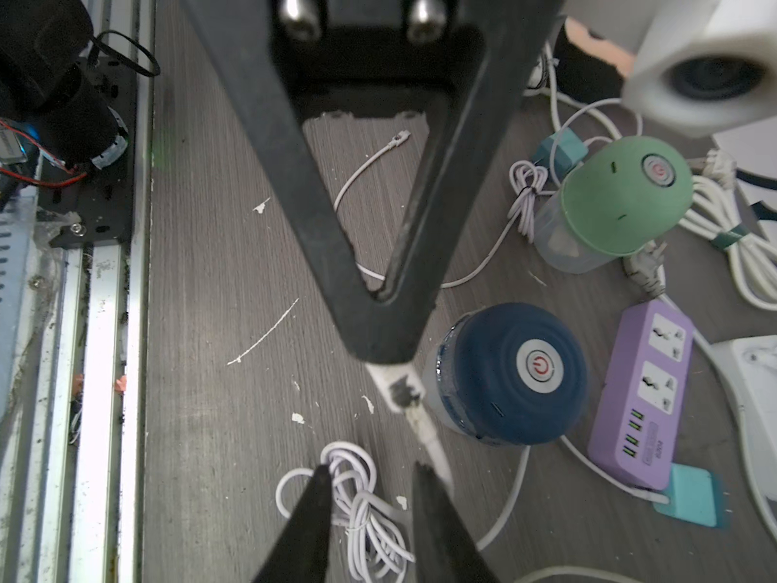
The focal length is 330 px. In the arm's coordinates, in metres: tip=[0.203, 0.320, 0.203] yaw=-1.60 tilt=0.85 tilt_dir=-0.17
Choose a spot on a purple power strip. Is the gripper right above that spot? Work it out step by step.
Purple power strip: pixel (631, 446)
Where the gripper would land: (347, 450)
Error right in the image ≈ 0.232 m
Error up in the image ≈ 0.004 m
Image right, in the arm's axes = (cos(yaw), sin(yaw)) = (cos(-1.60), sin(-1.60)) = (-0.029, -1.000)
Image up, in the arm's axes = (-sin(yaw), cos(yaw)) = (1.000, -0.029)
Move = error right · image right + error up · image up = 0.232 · (-0.029, -1.000) + 0.004 · (1.000, -0.029) = (-0.003, -0.232) m
New position = tip + move = (0.203, 0.320) + (-0.003, -0.232) = (0.200, 0.088) m
Length of the move = √((-0.003)² + (-0.232)²) = 0.232 m
Lined up (within 0.02 m)? 0.232 ≥ 0.02, so no
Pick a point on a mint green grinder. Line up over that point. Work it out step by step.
Mint green grinder: pixel (621, 199)
Where the gripper would land: (347, 450)
Error right in the image ≈ 0.200 m
Error up in the image ≈ 0.171 m
Image right, in the arm's axes = (cos(yaw), sin(yaw)) = (cos(-1.60), sin(-1.60)) = (-0.029, -1.000)
Image up, in the arm's axes = (-sin(yaw), cos(yaw)) = (1.000, -0.029)
Move = error right · image right + error up · image up = 0.200 · (-0.029, -1.000) + 0.171 · (1.000, -0.029) = (0.165, -0.205) m
New position = tip + move = (0.203, 0.320) + (0.165, -0.205) = (0.368, 0.115) m
Length of the move = √(0.165² + (-0.205)²) = 0.263 m
Already lined up (within 0.02 m)? 0.263 ≥ 0.02, so no
